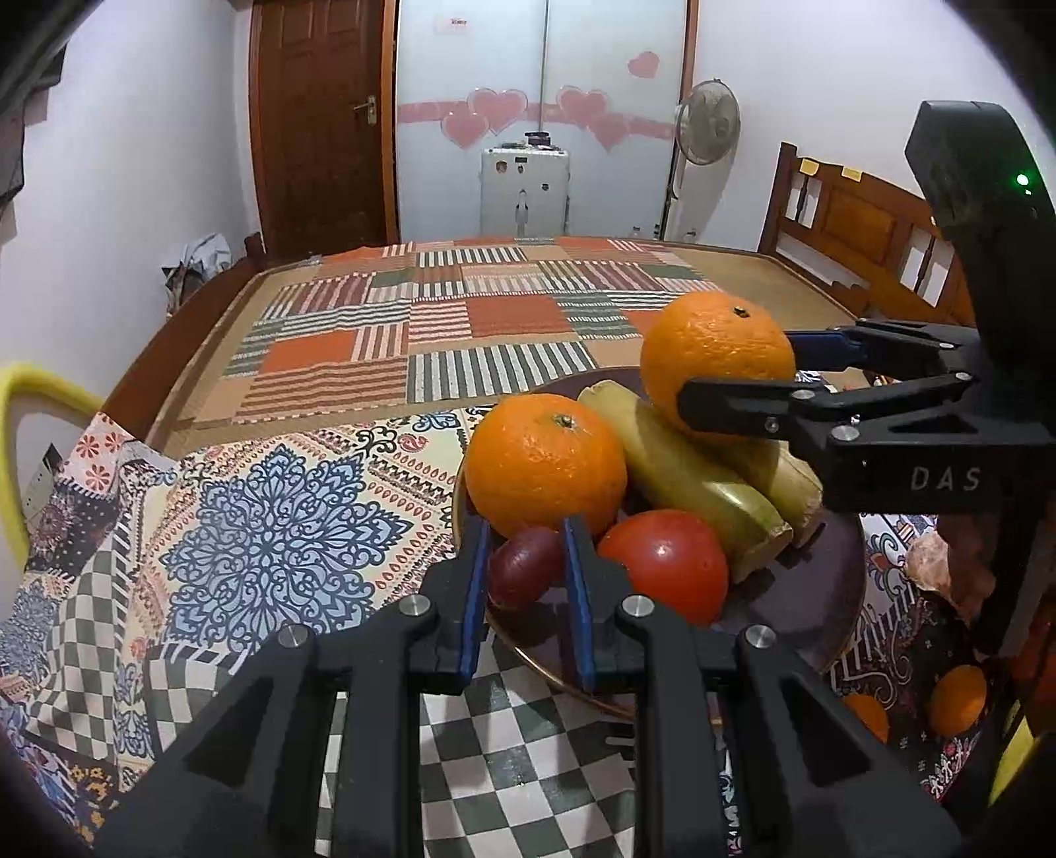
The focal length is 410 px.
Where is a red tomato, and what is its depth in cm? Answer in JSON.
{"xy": [664, 575], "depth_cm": 10.8}
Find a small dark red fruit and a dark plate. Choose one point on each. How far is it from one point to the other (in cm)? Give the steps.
Small dark red fruit: at (525, 571), depth ≈ 10.4 cm
Dark plate: at (806, 614), depth ≈ 12.6 cm
Offset in the image plane ≈ 12.2 cm
Depth offset = 12.6 − 10.4 = 2.2 cm
Straight-line distance = √(offset in the image plane² + depth offset²) = √(12.2² + 2.2²) = 12.4 cm
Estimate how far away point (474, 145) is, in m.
1.591
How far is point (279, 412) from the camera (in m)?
0.515
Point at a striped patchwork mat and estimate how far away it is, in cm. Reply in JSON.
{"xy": [423, 330], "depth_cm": 69.4}
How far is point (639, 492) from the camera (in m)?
0.169
